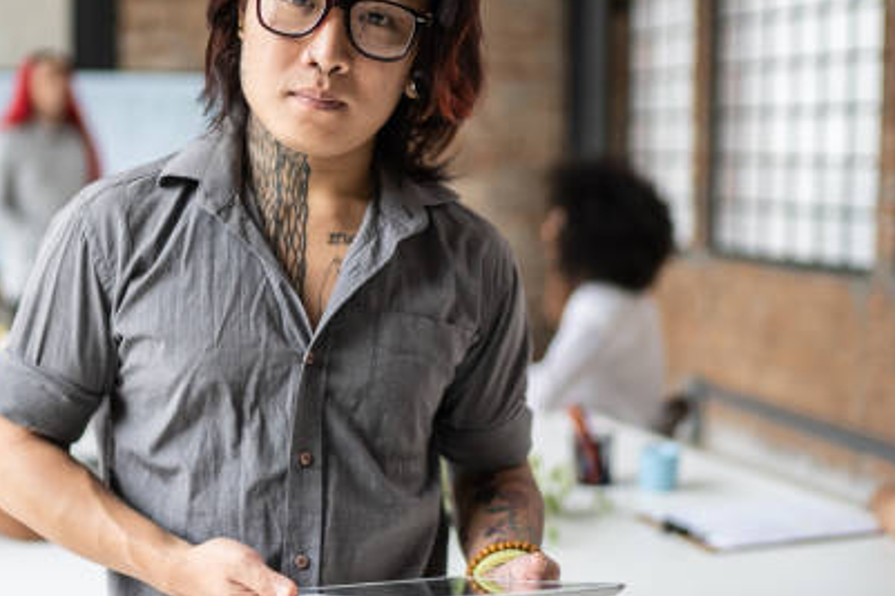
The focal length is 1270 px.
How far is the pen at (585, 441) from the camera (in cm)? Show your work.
Edges: (579, 408), (591, 485)
Real size parallel to the image plane ≈ 17.1 cm
Size in pixels = √((591 − 579)² + (485 − 408)²) = 78 px
Depth = focal length × real size / size in pixels = 1270 × 17.1 / 78 = 278.4 cm
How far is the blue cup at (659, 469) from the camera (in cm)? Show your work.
Edges: (659, 441), (659, 492)
Real size parallel to the image plane ≈ 11.3 cm
Size in pixels = 492 − 441 = 51 px
Depth = focal length × real size / size in pixels = 1270 × 11.3 / 51 = 281.4 cm
